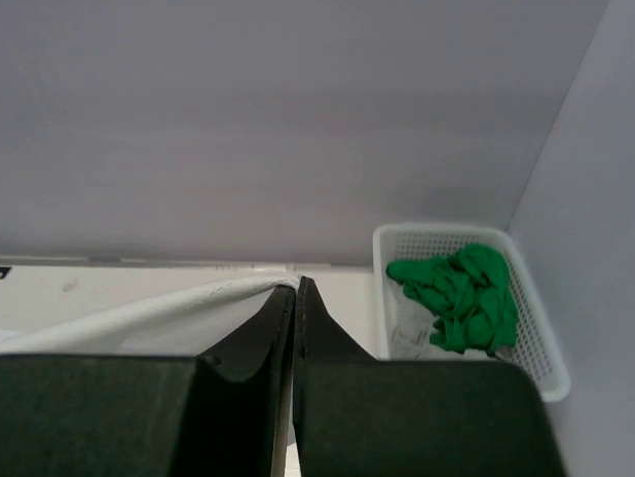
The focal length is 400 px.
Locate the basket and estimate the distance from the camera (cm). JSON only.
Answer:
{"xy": [543, 344], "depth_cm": 61.7}

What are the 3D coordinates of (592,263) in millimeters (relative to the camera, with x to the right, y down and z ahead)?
(367, 34, 535)

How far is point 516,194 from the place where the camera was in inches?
28.97

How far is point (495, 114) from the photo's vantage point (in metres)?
0.63

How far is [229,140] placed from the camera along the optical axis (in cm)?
67.5

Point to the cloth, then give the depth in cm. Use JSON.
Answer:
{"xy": [463, 299], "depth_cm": 70.9}

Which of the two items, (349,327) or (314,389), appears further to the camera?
(349,327)

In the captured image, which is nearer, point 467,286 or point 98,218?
point 467,286

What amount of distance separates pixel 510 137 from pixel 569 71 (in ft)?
0.39

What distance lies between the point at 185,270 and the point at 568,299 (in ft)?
2.31

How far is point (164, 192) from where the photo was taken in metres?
0.76

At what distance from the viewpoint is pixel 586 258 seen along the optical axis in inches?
21.64

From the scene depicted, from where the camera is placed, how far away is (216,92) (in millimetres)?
617

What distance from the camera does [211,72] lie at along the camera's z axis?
596mm

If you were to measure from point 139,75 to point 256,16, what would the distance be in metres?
0.20

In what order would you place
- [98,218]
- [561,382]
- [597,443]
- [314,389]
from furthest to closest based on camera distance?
1. [98,218]
2. [561,382]
3. [597,443]
4. [314,389]

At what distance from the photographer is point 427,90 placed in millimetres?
606

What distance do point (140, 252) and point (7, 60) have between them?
0.42 m

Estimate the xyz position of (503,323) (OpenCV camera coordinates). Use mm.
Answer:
(310, 141, 666)
